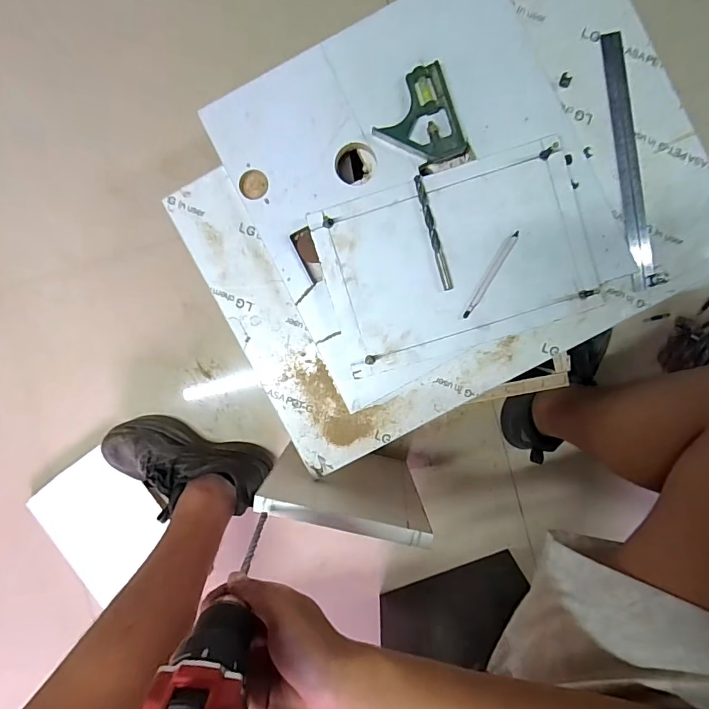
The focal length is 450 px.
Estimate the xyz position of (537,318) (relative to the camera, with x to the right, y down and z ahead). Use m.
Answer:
(0.212, -0.042, 0.525)

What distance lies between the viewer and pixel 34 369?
0.826 m

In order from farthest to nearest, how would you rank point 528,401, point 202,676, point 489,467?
point 489,467 → point 528,401 → point 202,676

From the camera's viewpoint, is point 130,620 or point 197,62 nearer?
point 130,620

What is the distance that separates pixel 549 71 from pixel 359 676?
2.099ft

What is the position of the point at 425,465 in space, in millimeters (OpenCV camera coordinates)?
(123, 192, 784)

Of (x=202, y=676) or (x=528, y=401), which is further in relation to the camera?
(x=528, y=401)

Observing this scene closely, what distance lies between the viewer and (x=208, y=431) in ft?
2.620

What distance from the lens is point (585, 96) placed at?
53.2 centimetres

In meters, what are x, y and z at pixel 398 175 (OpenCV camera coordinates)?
(0.052, -0.211, 0.531)

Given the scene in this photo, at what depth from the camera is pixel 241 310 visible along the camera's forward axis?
57.1 cm

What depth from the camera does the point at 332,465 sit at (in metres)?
0.582

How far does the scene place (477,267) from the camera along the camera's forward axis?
0.519 m

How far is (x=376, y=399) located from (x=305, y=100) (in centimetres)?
36.6

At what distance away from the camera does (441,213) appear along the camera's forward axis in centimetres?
51.7

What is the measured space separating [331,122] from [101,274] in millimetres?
507

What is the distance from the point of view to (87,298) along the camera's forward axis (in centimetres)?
80.5

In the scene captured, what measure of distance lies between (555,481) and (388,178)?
57.5cm

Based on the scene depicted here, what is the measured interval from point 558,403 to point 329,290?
34.9 cm

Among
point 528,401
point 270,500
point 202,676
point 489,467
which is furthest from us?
point 489,467

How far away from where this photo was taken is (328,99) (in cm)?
53.2

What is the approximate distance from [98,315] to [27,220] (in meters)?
0.199

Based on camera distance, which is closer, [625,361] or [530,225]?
[530,225]
